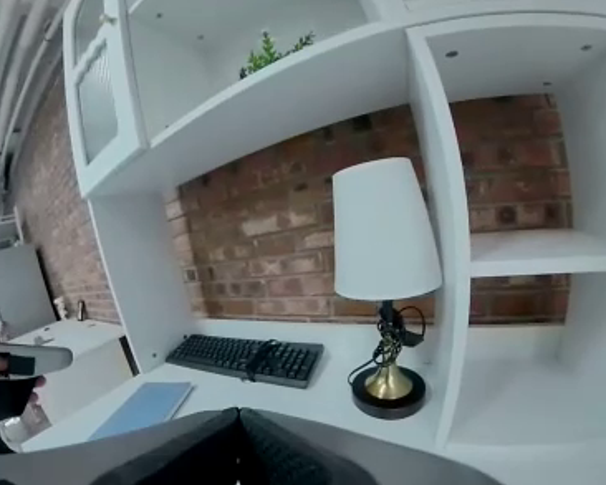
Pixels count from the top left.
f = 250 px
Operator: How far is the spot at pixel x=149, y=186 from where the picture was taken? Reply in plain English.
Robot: Relative to the camera, the spot at pixel x=149, y=186 sits at a depth of 59.7 centimetres.
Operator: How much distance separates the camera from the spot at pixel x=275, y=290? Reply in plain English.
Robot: The distance from the camera to the spot at pixel x=275, y=290 is 69.0 centimetres.
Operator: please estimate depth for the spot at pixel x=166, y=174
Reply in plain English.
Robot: The spot at pixel x=166, y=174 is at a depth of 54.8 centimetres.
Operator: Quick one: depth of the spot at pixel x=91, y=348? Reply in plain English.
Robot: The camera's distance to the spot at pixel x=91, y=348 comes out to 78.7 centimetres.
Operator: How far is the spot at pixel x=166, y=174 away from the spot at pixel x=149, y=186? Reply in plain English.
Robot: The Euclidean distance from the spot at pixel x=166, y=174 to the spot at pixel x=149, y=186 measures 9.6 centimetres.
